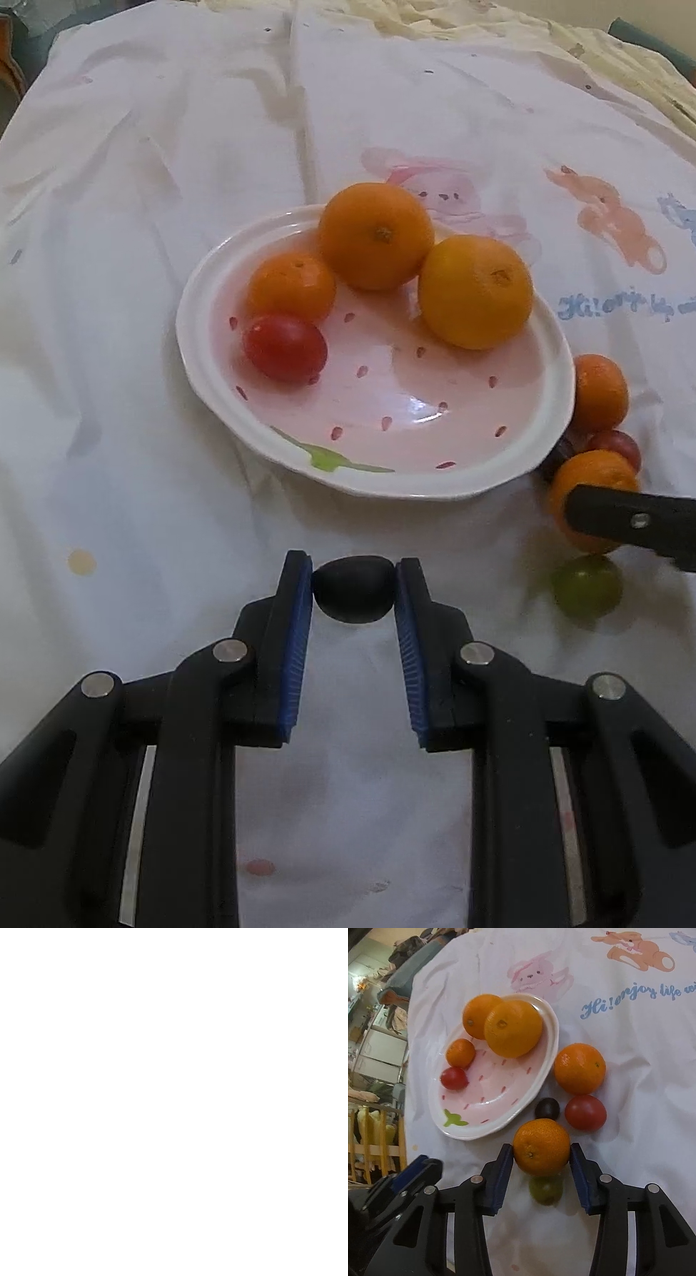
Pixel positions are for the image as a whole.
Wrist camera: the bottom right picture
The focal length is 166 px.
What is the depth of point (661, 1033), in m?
0.11
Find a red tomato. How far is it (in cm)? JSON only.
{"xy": [454, 1078], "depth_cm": 18.9}
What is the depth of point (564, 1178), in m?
0.13
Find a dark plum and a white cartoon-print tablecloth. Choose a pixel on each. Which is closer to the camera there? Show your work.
Dark plum: at (547, 1108), depth: about 14.0 cm
White cartoon-print tablecloth: at (668, 1089), depth: about 10.4 cm
Comparison: 10.4 < 14.0
Closer to the camera: white cartoon-print tablecloth
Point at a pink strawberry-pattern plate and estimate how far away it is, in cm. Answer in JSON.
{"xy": [547, 1040], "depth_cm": 14.9}
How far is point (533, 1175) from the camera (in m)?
0.12
